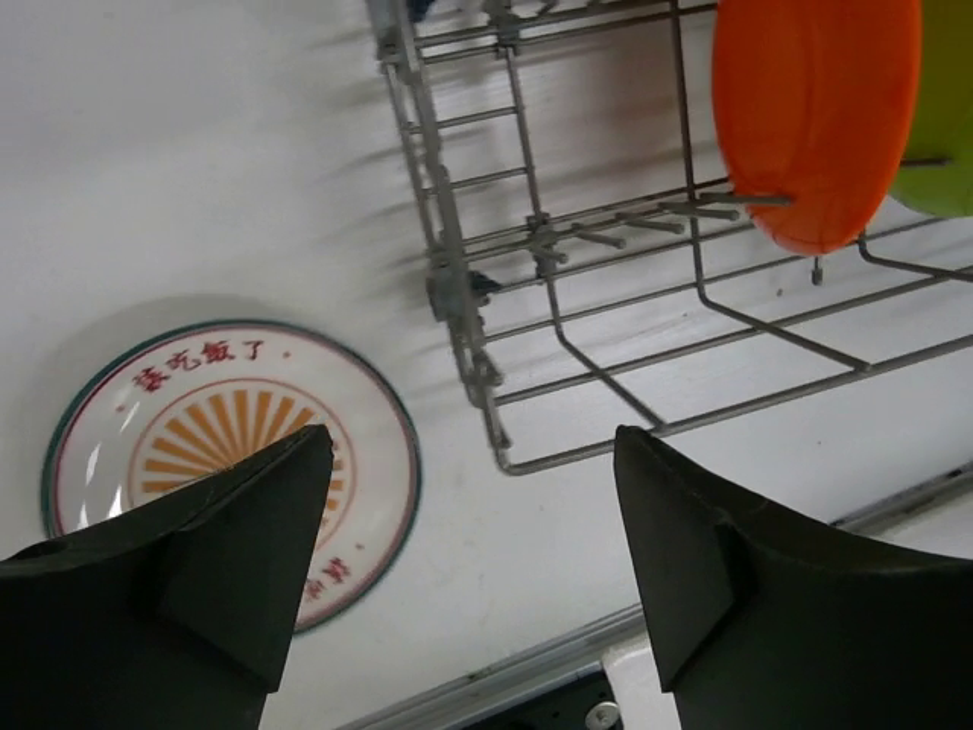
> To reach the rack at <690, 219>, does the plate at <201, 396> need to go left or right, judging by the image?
right
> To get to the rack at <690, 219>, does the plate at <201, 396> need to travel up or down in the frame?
up
